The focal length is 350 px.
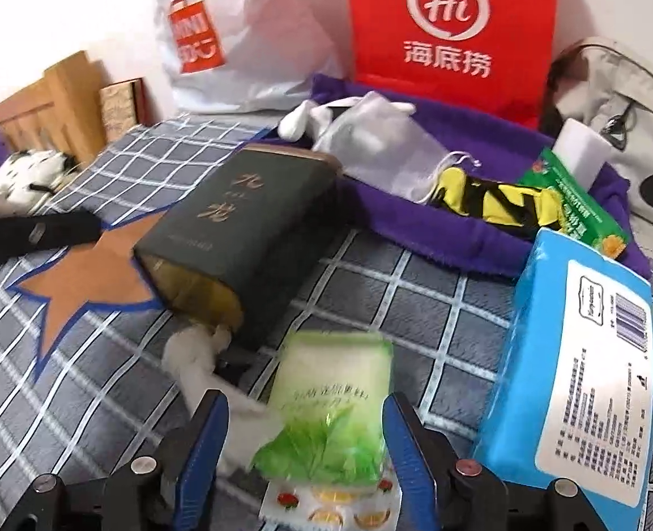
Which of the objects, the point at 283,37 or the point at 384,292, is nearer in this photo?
the point at 384,292

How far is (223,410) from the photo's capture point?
10.1cm

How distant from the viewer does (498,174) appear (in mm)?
303

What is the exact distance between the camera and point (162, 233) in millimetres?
177

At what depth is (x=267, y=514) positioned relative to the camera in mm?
131

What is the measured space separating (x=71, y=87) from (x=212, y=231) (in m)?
0.839

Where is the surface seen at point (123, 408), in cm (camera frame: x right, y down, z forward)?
(-11.9, 8.1, 16.6)

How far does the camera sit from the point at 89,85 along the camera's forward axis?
2.146ft

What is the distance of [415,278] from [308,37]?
32.0 centimetres

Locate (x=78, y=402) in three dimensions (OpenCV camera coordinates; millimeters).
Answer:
(-157, 82, 167)

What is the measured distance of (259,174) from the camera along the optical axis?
0.684 feet

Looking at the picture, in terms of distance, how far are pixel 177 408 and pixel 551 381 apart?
186 millimetres

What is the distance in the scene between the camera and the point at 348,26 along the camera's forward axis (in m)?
0.388

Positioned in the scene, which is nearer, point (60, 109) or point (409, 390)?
point (409, 390)

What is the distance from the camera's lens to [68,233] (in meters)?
0.120

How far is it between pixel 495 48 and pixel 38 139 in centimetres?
140.7

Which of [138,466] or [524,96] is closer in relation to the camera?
[138,466]

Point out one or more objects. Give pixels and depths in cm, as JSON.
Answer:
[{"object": "fruit-print sachet", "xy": [331, 513], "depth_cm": 13.0}, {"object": "purple towel", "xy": [456, 223], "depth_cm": 20.7}, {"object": "green tissue pack", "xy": [331, 406], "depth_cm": 14.1}, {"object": "blue wipes pack", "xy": [575, 366], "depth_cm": 11.7}, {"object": "crumpled white tissue", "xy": [200, 360], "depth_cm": 17.0}, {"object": "dark green pouch", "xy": [235, 229], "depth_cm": 17.3}]
